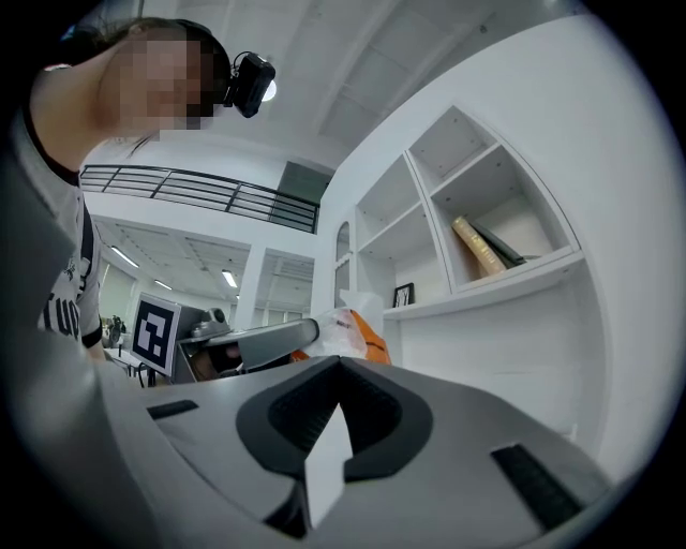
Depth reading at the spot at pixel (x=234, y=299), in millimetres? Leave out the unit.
4942

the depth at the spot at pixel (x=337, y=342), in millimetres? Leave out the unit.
158

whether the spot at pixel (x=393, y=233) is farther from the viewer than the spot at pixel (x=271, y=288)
no

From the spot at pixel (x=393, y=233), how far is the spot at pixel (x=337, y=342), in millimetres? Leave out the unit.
548

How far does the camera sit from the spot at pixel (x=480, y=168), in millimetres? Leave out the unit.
306

